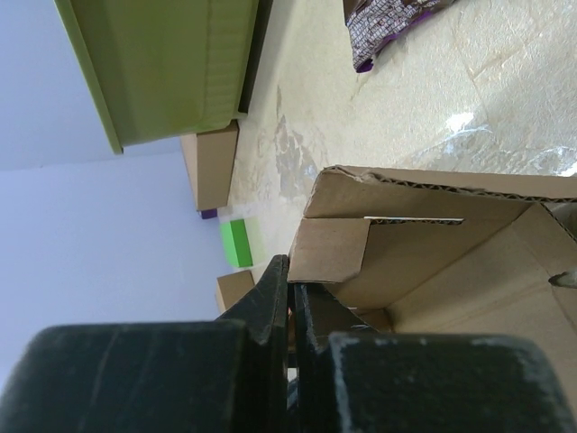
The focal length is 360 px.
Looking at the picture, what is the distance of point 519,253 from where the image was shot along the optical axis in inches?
5.50

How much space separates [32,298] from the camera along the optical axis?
0.75 meters

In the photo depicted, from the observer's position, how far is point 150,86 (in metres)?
0.34

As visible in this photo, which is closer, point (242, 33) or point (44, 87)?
point (242, 33)

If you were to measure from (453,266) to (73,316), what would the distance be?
2.704ft

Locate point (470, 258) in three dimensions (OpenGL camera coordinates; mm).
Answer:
(81, -17, -163)

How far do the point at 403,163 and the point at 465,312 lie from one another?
84 millimetres

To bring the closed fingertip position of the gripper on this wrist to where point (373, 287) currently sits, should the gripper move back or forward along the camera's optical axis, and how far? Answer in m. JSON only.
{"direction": "forward", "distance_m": 0.027}

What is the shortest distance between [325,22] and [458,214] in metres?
0.19

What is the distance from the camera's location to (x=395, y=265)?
151 mm

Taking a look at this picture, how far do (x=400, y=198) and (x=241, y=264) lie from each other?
53.2cm

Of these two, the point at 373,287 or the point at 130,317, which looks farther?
the point at 130,317

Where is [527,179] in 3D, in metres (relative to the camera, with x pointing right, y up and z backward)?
(0.068, 0.012, -0.102)

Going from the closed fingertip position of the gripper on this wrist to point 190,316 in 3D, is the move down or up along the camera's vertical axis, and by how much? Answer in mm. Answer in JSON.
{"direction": "down", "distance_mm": 197}

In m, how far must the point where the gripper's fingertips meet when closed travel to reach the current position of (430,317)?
0.10

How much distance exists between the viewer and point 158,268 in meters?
0.84

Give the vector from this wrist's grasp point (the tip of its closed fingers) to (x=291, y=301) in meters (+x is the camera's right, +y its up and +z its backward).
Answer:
(0.000, -0.005, 0.046)

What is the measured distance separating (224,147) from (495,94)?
453 mm

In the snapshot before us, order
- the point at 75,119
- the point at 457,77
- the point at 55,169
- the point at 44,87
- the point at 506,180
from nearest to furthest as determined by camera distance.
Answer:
the point at 506,180
the point at 457,77
the point at 44,87
the point at 75,119
the point at 55,169

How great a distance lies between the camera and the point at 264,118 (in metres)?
0.40

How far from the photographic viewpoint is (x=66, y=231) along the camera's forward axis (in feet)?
2.70

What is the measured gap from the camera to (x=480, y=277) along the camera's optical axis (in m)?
0.16

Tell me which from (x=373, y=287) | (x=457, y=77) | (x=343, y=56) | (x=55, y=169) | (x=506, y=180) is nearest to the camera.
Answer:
(x=506, y=180)

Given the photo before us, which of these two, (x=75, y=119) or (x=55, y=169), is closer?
(x=75, y=119)

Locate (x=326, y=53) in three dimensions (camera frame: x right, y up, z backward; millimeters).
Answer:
(22, 118, -248)

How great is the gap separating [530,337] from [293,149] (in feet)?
0.82

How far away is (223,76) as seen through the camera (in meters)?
0.37
